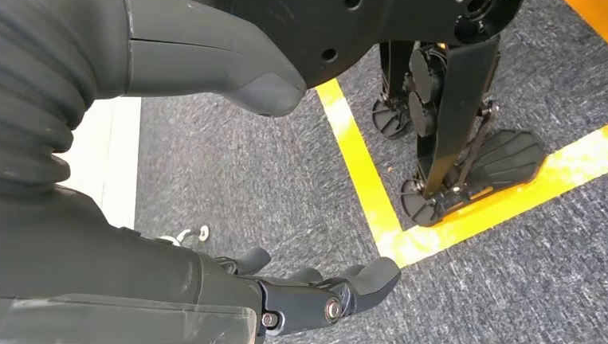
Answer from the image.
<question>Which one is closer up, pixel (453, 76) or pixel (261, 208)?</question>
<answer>pixel (453, 76)</answer>
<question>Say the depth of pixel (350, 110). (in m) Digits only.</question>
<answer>0.815</answer>
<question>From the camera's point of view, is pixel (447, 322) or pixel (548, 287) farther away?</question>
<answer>pixel (447, 322)</answer>
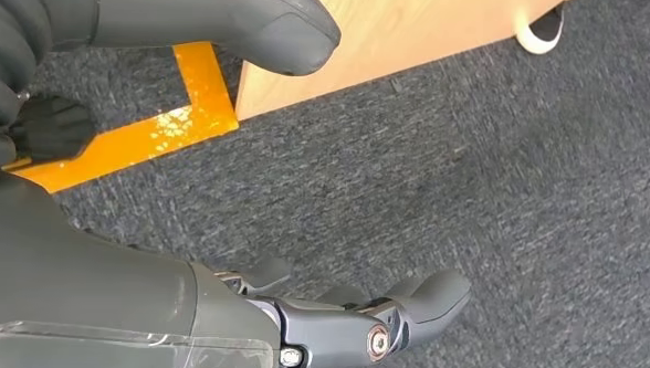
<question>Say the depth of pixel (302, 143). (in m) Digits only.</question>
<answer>0.768</answer>
